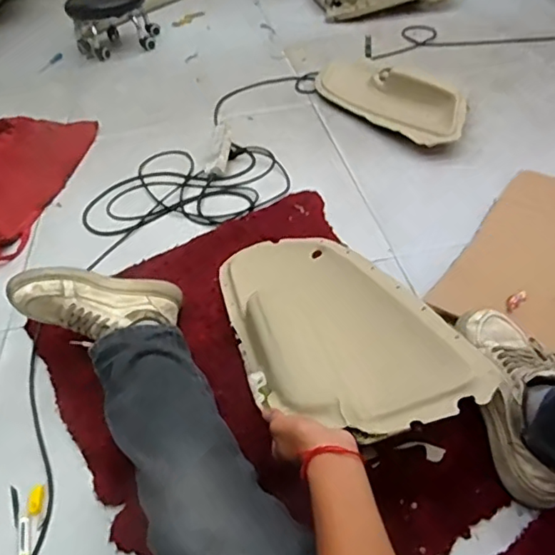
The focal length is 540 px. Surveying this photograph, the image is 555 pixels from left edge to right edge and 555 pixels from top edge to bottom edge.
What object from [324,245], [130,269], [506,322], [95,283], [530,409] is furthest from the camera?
[130,269]

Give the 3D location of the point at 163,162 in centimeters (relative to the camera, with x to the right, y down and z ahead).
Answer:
(-30.7, -30.9, 145.6)

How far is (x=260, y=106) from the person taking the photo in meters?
1.69

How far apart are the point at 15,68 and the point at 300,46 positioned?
3.707 feet

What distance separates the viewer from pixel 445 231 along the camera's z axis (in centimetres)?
119.0

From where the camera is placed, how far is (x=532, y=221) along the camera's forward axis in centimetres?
109.6

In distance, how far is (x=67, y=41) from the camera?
7.408ft

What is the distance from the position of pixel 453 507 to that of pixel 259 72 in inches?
61.40

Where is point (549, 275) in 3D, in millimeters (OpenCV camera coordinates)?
(508, -3, 1014)

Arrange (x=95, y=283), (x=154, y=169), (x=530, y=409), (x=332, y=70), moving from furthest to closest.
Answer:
(x=332, y=70) → (x=154, y=169) → (x=95, y=283) → (x=530, y=409)

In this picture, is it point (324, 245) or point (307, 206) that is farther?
point (307, 206)

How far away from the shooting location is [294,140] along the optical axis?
1.50 m

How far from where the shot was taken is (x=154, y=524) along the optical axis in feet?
1.75

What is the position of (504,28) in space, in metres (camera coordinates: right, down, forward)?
(0.753, -0.826, 1.800)

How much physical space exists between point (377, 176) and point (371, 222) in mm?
148

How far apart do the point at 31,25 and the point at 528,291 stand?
8.211ft

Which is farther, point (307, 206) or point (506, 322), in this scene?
point (307, 206)

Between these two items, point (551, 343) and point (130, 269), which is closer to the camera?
point (551, 343)

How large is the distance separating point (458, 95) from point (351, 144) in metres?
0.33

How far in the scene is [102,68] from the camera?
6.773 ft

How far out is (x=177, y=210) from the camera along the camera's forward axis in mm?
1286

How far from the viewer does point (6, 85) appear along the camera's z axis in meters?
2.03

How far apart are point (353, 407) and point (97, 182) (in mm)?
1010
